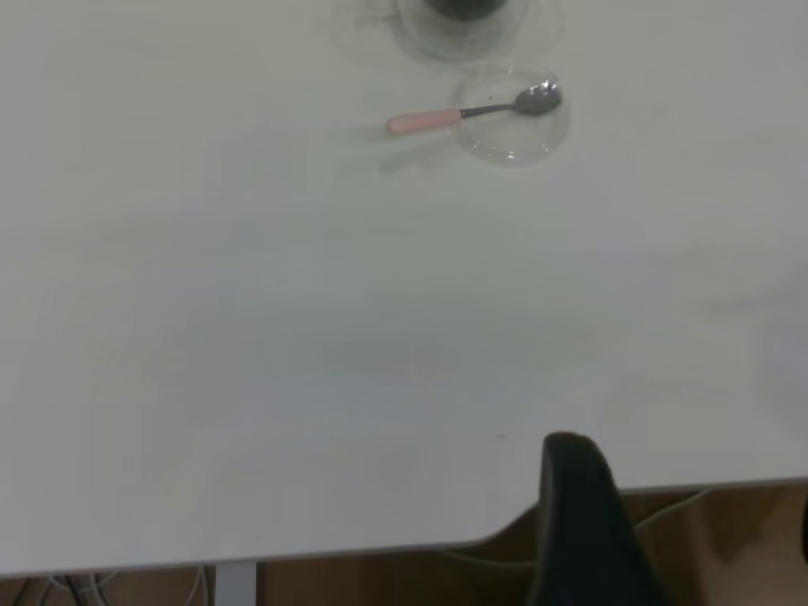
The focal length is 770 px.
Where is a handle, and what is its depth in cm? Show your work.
Pixel: (424, 120)
Endpoints: (387, 127), (461, 114)
Span in pixels = sqrt((461 - 387)^2 + (127 - 114)^2) = 75 px
Actual span ≈ 5.7 cm
Distance from the camera = focal length * actual span / span in pixels = 770 * 5.7 / 75 = 58.5 cm
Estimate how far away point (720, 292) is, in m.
0.53
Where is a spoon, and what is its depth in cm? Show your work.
Pixel: (539, 100)
Endpoints: (394, 133), (560, 93)
Span in pixels = sqrt((560 - 394)^2 + (133 - 93)^2) = 171 px
Actual span ≈ 13.1 cm
Distance from the camera = focal length * actual span / span in pixels = 770 * 13.1 / 171 = 59.0 cm
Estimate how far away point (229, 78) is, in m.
0.59
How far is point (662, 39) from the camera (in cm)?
62.4
